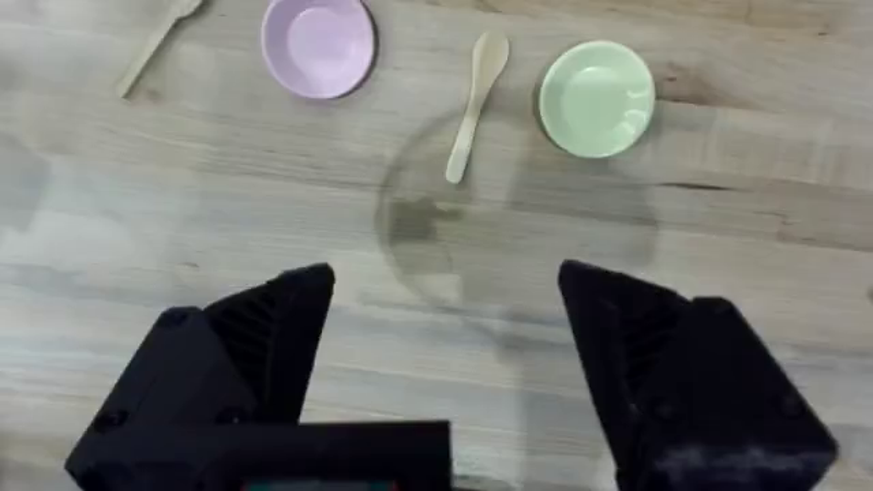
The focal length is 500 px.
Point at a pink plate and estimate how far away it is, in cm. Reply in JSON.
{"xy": [319, 45], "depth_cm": 35.1}
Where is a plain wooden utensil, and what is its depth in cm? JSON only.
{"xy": [474, 102], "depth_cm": 35.8}
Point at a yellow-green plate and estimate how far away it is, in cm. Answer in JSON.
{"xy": [595, 96], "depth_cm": 35.0}
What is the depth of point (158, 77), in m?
0.365
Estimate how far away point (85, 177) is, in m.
0.382
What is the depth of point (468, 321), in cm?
39.2
